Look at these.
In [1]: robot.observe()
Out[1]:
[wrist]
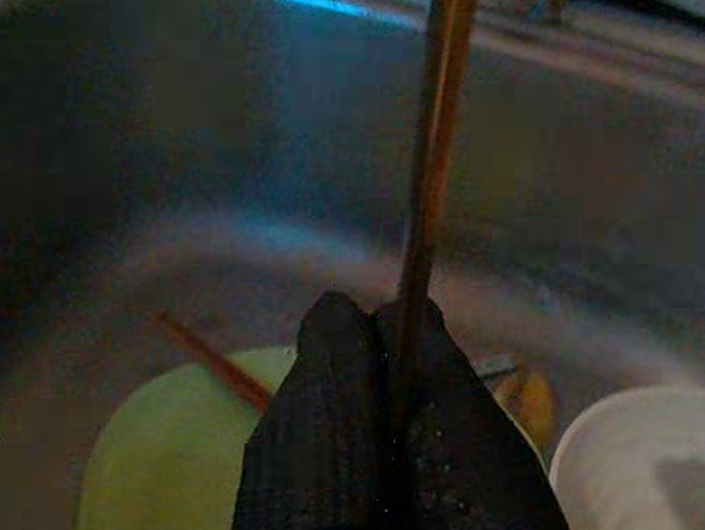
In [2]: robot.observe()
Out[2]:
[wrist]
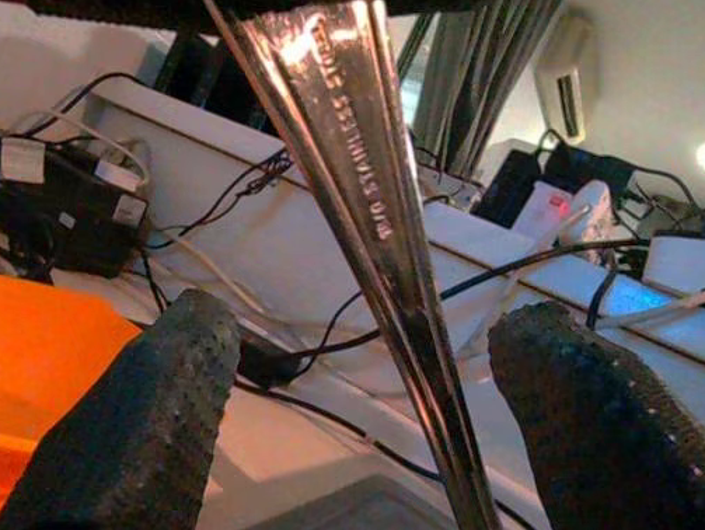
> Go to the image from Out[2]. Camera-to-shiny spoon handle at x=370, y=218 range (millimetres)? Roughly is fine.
76
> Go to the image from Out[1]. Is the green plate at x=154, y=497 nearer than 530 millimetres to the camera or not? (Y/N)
Y
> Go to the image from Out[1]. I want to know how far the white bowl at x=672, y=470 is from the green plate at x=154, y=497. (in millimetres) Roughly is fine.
256
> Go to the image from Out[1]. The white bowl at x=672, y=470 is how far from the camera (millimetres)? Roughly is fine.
284
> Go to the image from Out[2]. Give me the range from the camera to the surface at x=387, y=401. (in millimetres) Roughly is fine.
529
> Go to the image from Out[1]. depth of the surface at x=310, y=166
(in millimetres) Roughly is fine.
337
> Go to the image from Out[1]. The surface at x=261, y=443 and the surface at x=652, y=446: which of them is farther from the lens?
surface at x=652, y=446
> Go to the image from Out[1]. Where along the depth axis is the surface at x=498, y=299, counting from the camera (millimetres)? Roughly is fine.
375
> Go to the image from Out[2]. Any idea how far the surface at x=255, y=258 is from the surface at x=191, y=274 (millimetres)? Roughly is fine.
90
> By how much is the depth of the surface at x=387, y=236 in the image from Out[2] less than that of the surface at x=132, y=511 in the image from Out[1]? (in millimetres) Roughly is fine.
172
